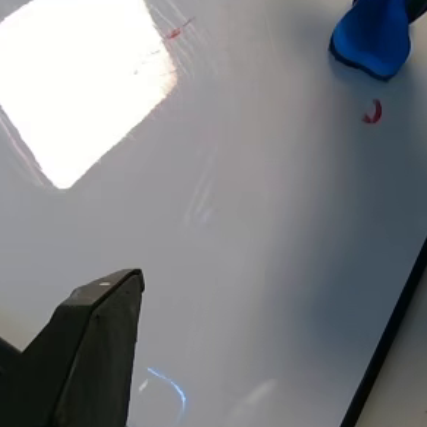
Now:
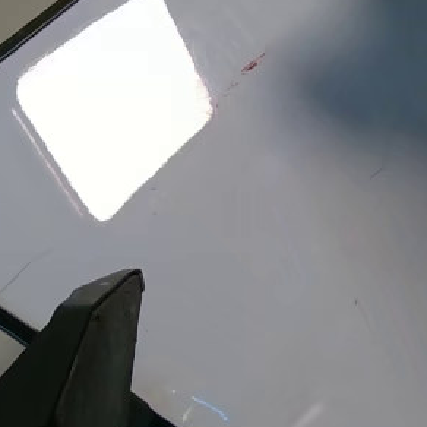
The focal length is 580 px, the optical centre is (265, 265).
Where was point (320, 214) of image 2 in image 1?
[248, 185]
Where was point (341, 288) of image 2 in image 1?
[266, 258]
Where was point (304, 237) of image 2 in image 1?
[231, 208]
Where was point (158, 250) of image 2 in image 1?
[81, 218]
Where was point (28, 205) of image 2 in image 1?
out of view
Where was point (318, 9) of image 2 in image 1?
out of view
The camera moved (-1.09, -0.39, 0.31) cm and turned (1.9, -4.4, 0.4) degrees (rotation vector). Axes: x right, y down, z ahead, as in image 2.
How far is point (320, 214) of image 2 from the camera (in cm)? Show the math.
In image 1: (248, 185)
Lens distortion: small
Without the rotation = (248, 185) rotated by (-1.9, 4.4, -0.4) degrees = (292, 204)
Parallax in x = 292 − 320 = -28 px
Pixels from centre = 292 − 265 = 27 px
Depth = (focal length × move right − pixels from centre × move ahead) / parallax = (580 × (-1.09) − 27 × 0.31) / (-28) = (-632.2 − 8.37) / (-28) = -640.57 / (-28) = 22.9 cm
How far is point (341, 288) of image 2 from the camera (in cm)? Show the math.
In image 1: (266, 258)
Lens distortion: small
Without the rotation = (266, 258) rotated by (-1.9, 4.4, -0.4) degrees = (311, 277)
Parallax in x = 311 − 341 = -30 px
Pixels from centre = 311 − 265 = 46 px
Depth = (focal length × move right − pixels from centre × move ahead) / parallax = (580 × (-1.09) − 46 × 0.31) / (-30) = (-632.2 − 14.26) / (-30) = -646.46 / (-30) = 21.5 cm
